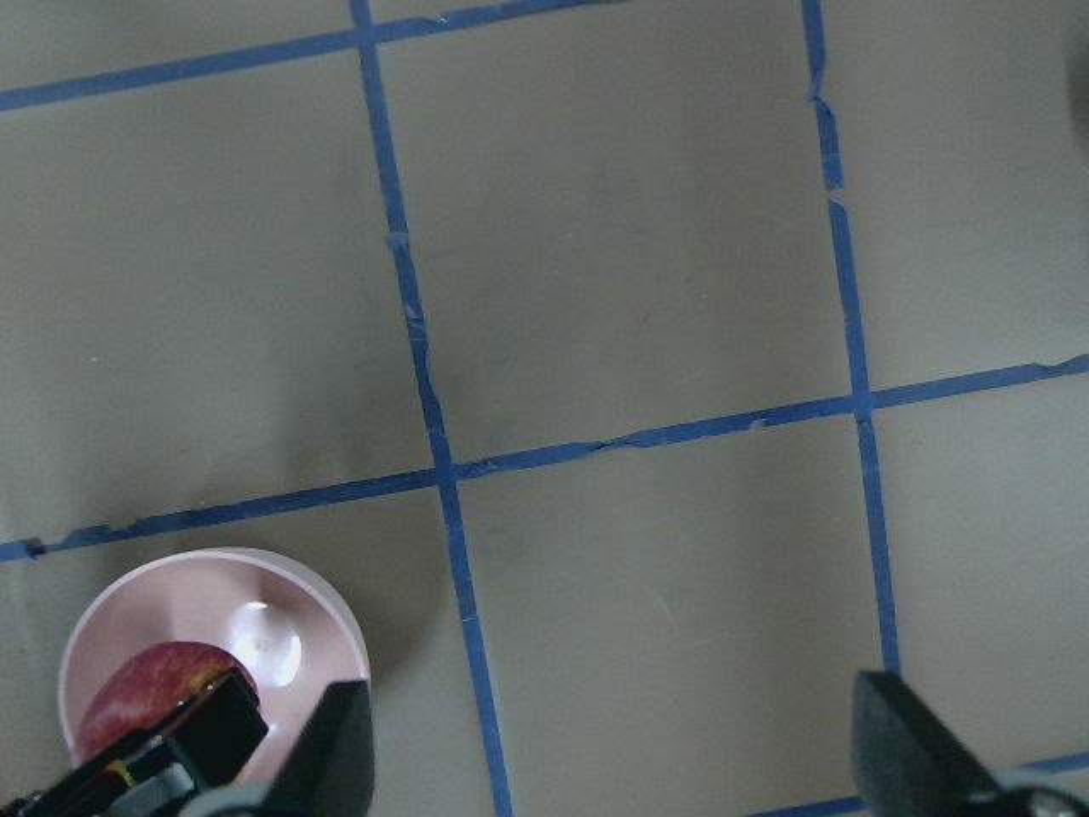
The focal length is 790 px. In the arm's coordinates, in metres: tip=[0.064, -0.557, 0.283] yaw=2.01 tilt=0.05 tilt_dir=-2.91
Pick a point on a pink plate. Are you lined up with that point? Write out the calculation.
Pink plate: pixel (259, 605)
Where the gripper would land: (566, 489)
Offset right in the picture ≈ -0.173 m
Offset up in the picture ≈ -0.061 m
Picture right, in the arm's axes = (cos(yaw), sin(yaw)) = (cos(2.01), sin(2.01)) = (-0.425, 0.905)
Picture up, in the arm's axes = (-sin(yaw), cos(yaw)) = (-0.905, -0.425)
Move = offset right × picture right + offset up × picture up = -0.173 × (-0.425, 0.905) + (-0.061) × (-0.905, -0.425) = (0.129, -0.131) m
Target = tip + move = (0.064, -0.557) + (0.129, -0.131) = (0.193, -0.688) m
Length of the move = √(0.129² + (-0.131)²) = 0.184 m
Lined up (within 0.02 m)? 0.184 ≥ 0.02, so no
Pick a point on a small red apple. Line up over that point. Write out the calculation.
Small red apple: pixel (167, 673)
Where the gripper would land: (566, 489)
Offset right in the picture ≈ -0.188 m
Offset up in the picture ≈ -0.069 m
Picture right, in the arm's axes = (cos(yaw), sin(yaw)) = (cos(2.01), sin(2.01)) = (-0.425, 0.905)
Picture up, in the arm's axes = (-sin(yaw), cos(yaw)) = (-0.905, -0.425)
Move = offset right × picture right + offset up × picture up = -0.188 × (-0.425, 0.905) + (-0.069) × (-0.905, -0.425) = (0.142, -0.141) m
Target = tip + move = (0.064, -0.557) + (0.142, -0.141) = (0.206, -0.698) m
Length of the move = √(0.142² + (-0.141)²) = 0.200 m
Lined up before the move (within 0.02 m)? 0.200 ≥ 0.02, so no
